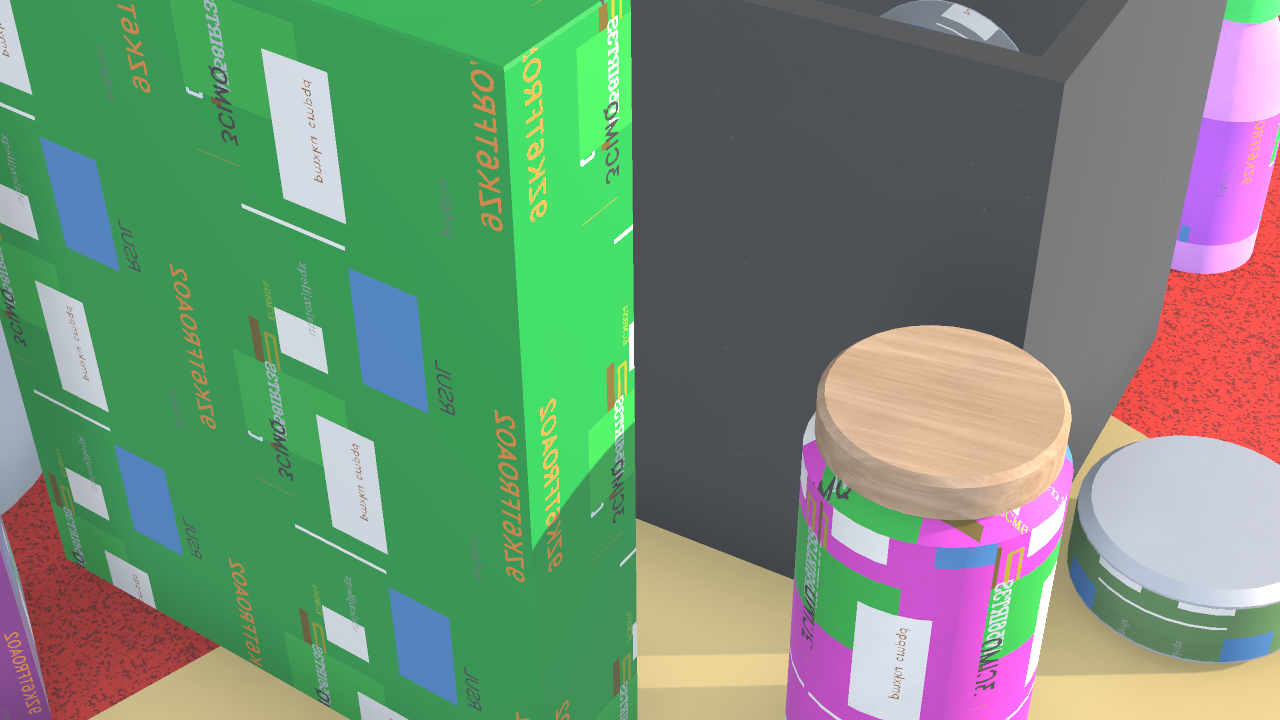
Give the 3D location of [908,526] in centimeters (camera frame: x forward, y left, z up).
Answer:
(47.8, -7.0, -4.3)

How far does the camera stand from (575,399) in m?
0.484

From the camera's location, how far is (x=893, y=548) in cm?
48.0

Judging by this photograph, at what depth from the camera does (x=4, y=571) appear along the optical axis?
1.847 ft

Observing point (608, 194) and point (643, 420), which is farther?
point (643, 420)

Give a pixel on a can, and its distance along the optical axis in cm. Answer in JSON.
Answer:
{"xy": [1182, 548], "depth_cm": 61.6}

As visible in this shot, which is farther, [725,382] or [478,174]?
[725,382]

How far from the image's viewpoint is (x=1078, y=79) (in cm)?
50.3

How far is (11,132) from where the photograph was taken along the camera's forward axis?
20.97 inches

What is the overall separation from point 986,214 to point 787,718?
0.166 meters

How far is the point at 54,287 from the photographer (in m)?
0.566

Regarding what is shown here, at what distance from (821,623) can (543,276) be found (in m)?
0.138

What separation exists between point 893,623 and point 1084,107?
15.5cm

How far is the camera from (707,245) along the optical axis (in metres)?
0.587

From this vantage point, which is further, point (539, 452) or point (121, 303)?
point (121, 303)

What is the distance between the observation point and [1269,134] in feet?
2.493

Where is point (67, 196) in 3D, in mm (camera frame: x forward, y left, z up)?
(534, 166, 47)

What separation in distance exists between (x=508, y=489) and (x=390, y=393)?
0.136 feet
